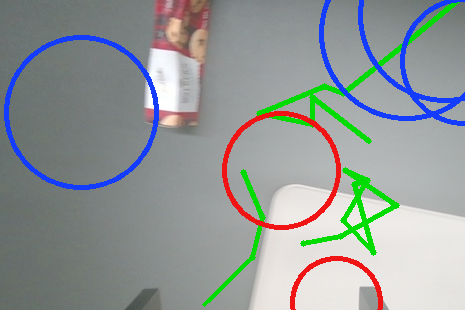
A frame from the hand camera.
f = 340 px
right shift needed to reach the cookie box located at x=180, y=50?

No

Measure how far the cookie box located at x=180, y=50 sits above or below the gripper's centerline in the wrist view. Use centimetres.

17.5cm up

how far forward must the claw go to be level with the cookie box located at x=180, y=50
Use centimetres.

31.7cm

